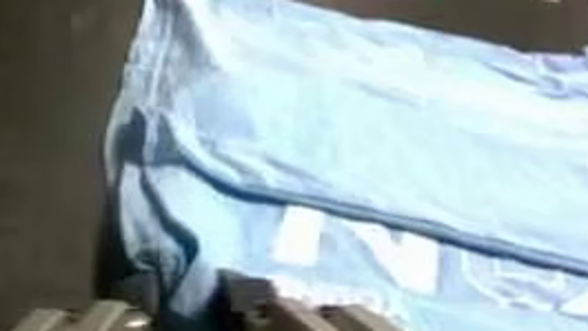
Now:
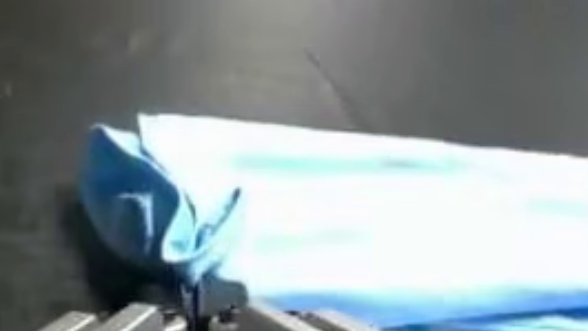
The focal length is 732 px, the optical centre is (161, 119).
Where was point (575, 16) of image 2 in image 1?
[526, 43]
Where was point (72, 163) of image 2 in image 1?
out of view
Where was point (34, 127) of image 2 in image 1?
out of view
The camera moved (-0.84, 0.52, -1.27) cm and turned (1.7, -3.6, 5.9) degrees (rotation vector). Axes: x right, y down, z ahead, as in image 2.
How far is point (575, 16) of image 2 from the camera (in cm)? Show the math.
Match in image 1: (526, 43)
Lens distortion: small
Without the rotation = (526, 43) rotated by (-1.7, 3.6, -5.9) degrees = (575, 22)
Shift in y = 22 - 16 = 6 px, too small to triangulate
Estimated depth ≈ 49.6 cm
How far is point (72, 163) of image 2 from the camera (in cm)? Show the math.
Match in image 1: out of view, so can't triangulate
Estimated depth ≈ 28.4 cm
